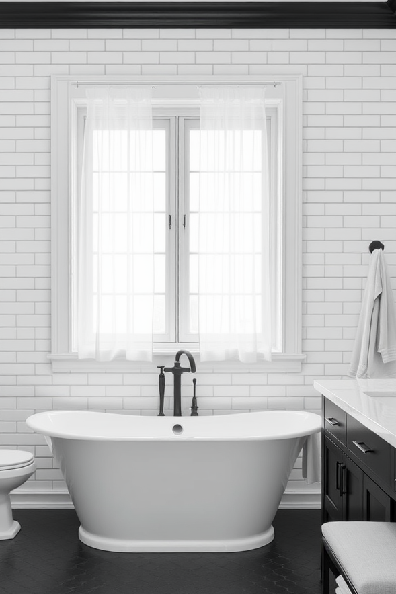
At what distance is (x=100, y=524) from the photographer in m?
4.22

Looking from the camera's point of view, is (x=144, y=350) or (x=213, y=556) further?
(x=144, y=350)

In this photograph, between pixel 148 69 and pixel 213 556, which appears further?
pixel 148 69

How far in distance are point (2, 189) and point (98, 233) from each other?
69cm

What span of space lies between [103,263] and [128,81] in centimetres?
118

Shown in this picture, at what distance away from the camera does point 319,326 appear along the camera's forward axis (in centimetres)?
512

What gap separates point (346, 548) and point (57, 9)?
3.75 m

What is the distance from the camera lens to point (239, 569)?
393cm

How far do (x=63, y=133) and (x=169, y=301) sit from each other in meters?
1.28

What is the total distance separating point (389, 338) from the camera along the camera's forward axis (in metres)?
4.80

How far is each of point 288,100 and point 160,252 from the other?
1.27 m

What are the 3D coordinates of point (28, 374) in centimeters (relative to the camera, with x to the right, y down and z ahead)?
(-111, 51, 505)

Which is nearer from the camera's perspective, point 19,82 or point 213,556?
point 213,556

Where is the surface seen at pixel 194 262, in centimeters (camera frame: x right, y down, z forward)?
(-2, -22, 513)

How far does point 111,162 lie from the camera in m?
5.02

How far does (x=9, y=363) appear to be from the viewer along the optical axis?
505cm

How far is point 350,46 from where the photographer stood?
5109 millimetres

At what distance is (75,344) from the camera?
5030 mm

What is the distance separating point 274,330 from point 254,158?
44.0 inches

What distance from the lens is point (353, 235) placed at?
513cm

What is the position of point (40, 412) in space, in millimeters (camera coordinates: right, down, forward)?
(-971, 716, 4772)
